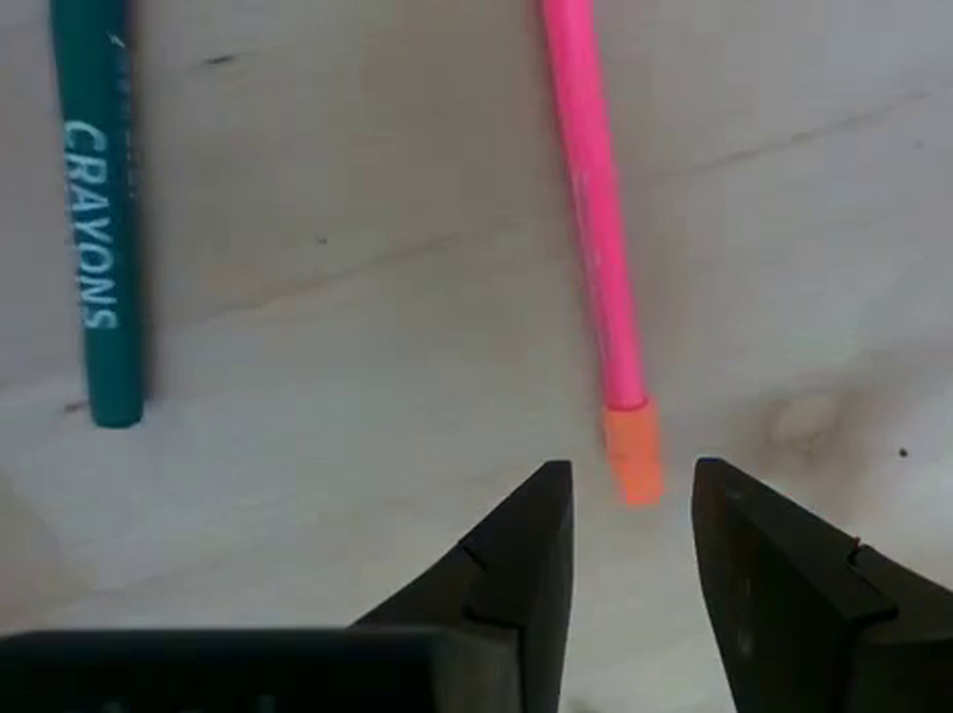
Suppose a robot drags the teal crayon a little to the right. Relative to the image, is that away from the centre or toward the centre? toward the centre
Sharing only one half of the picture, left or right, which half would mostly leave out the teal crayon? right
